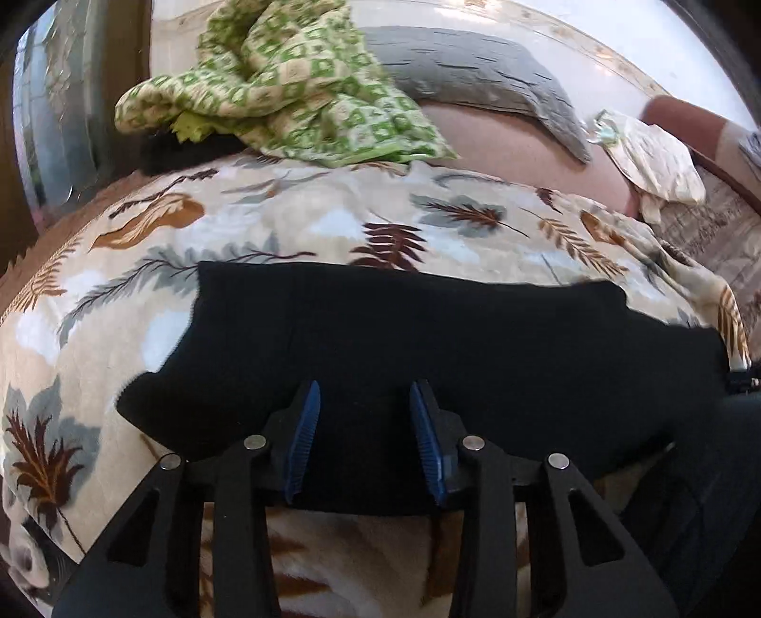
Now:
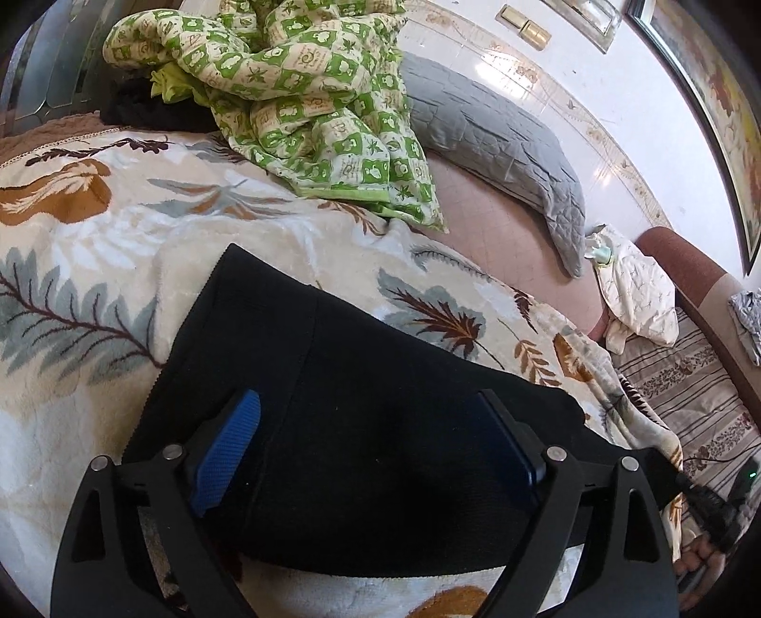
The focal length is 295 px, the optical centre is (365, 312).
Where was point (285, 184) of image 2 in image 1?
[320, 164]
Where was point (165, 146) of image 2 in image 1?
[215, 171]
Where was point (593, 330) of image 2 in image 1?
[627, 207]
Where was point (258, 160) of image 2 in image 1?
[292, 155]
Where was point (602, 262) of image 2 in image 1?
[609, 142]
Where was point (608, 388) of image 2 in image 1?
[645, 247]
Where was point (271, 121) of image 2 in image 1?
[288, 124]
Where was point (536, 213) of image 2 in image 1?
[530, 118]
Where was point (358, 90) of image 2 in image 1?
[342, 77]
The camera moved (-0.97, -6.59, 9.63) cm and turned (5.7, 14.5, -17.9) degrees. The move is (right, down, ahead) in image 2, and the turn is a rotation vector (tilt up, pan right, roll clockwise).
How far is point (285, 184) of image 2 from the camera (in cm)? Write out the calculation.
Match in image 1: (320, 164)
Lens distortion: too large to triangulate
Depth ≈ 33.9 cm
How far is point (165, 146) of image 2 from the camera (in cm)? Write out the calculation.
Match in image 1: (215, 171)
Lens distortion: too large to triangulate
Depth ≈ 27.6 cm
